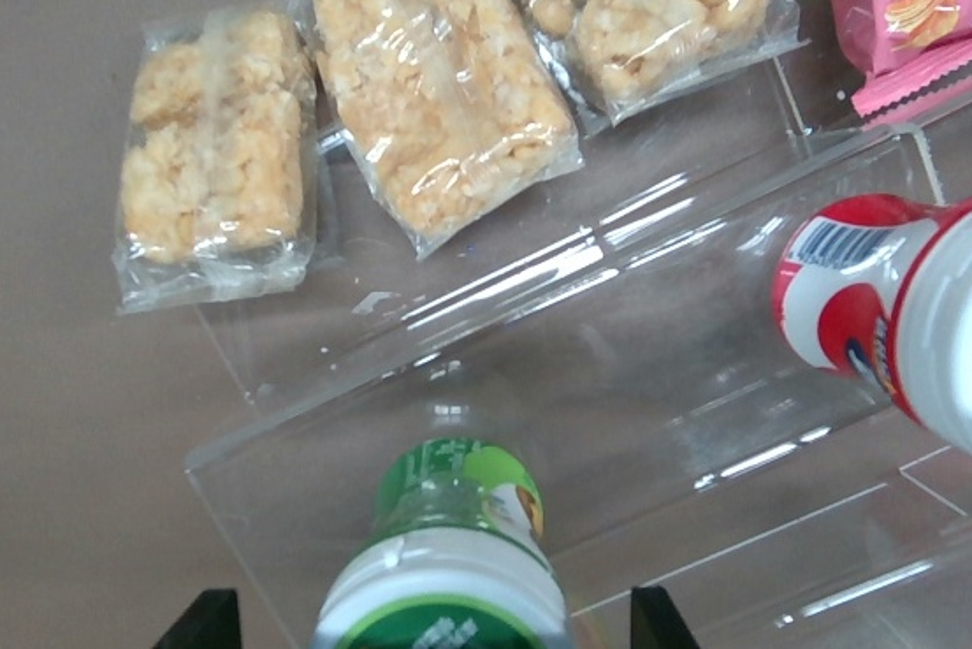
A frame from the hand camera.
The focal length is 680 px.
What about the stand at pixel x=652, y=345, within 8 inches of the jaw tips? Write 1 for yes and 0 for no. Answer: 1
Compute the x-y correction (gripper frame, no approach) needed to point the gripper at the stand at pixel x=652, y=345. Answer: 2.9 inches to the right / 1.8 inches up
